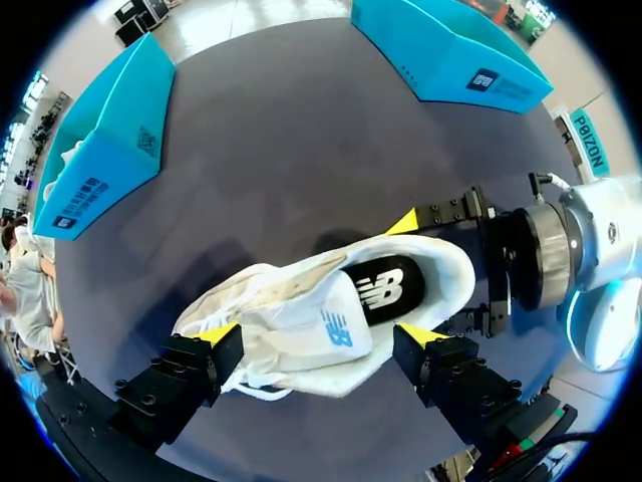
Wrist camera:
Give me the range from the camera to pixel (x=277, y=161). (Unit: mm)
about 236 mm

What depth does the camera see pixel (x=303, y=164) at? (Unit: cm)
about 23.5 cm

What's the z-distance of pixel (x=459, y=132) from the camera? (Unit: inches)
about 9.4 in

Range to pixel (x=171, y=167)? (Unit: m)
about 0.238 m

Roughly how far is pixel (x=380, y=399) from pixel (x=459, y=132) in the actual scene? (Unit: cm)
about 39.6 cm

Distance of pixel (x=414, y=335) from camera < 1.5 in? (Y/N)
N

